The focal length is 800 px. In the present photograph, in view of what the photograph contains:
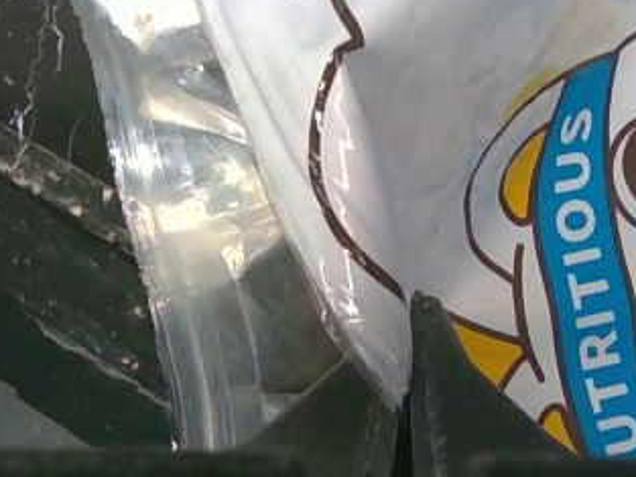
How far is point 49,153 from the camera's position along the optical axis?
0.486 m

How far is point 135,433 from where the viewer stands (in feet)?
1.623

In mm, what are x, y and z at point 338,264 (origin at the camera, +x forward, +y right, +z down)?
(103, 3, 3)

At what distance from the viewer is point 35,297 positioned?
0.509m

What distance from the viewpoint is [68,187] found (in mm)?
488

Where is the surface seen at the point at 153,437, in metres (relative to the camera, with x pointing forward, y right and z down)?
(0.490, -0.096, 0.117)

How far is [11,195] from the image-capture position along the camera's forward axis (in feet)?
1.658

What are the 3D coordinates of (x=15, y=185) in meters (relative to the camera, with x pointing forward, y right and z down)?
(0.503, -0.181, -0.032)

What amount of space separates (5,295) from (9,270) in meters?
0.016

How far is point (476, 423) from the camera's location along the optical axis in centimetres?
8.6

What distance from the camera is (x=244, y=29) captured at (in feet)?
0.353

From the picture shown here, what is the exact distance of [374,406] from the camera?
9.2cm

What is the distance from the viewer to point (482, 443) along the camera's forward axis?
0.080 metres
